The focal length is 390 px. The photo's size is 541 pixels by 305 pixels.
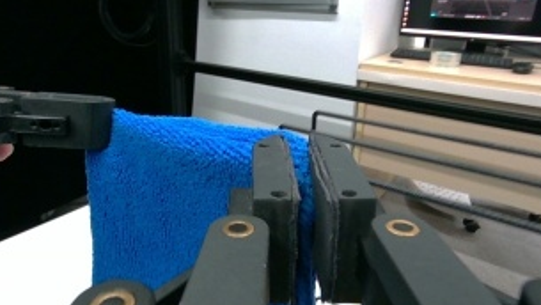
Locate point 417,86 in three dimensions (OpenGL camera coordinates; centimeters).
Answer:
(50.0, 22.7, -131.4)

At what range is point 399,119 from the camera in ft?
4.726

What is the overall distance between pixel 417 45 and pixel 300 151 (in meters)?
1.801

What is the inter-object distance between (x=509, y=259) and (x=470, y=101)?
0.724m

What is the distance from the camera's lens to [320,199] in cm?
8.5

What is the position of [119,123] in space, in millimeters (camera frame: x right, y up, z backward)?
(-74, 14, -187)

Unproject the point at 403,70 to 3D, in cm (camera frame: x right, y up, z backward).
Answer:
(46.8, 29.1, -135.8)

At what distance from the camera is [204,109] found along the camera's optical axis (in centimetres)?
195.9

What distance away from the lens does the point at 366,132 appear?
60.34 inches

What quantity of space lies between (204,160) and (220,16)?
1689 millimetres

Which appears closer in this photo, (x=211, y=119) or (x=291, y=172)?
(x=291, y=172)

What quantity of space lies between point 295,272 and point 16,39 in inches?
58.29

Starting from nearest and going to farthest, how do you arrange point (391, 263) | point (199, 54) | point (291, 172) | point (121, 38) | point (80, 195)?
point (391, 263) → point (291, 172) → point (121, 38) → point (80, 195) → point (199, 54)

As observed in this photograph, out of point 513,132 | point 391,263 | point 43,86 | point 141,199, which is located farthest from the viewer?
point 43,86

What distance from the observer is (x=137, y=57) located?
1619 millimetres

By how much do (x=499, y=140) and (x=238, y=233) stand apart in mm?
1409

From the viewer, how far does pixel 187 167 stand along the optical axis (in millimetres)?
153

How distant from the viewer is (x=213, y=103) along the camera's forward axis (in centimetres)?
191.2

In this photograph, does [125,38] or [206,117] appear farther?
[206,117]

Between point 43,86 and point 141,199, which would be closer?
point 141,199

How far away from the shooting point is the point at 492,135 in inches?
50.14

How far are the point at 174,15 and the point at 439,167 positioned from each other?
1167 millimetres

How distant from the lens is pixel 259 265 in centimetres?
6.2
